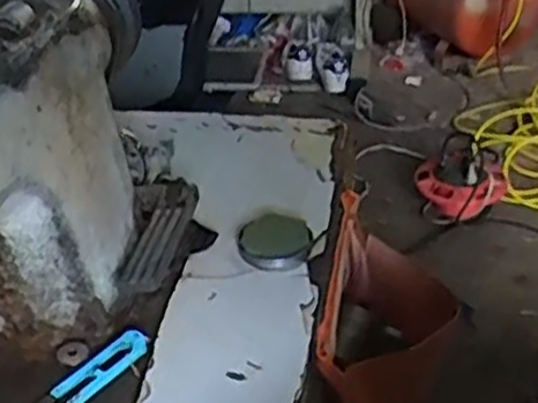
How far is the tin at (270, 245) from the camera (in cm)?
59.4
